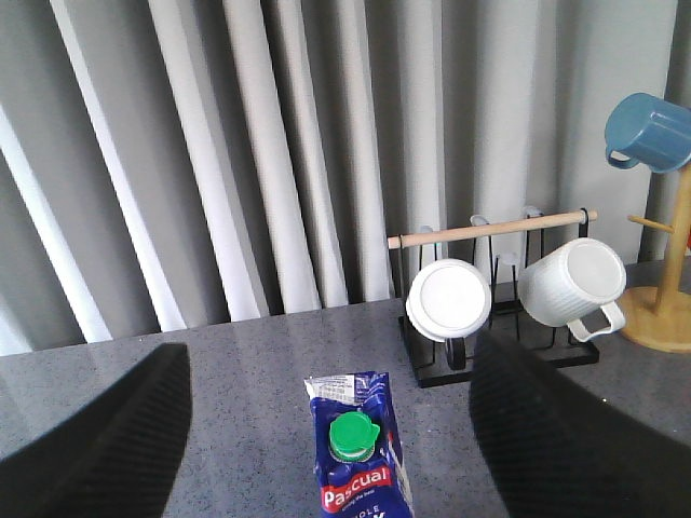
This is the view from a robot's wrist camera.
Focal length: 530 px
From the viewpoint of this photo, pixel (393, 389) is 26 inches away.
From the viewpoint of this photo, pixel (85, 486) is 3 inches away.
From the viewpoint of this photo, pixel (310, 480) is 22 inches away.
From the viewpoint of this photo, pixel (213, 394) is 27 inches away.
From the viewpoint of this photo, pixel (218, 64) is 26 inches away.
From the viewpoint of this photo, pixel (481, 288) is 23 inches away.
The distance from the camera to pixel (21, 206) is 29 inches.
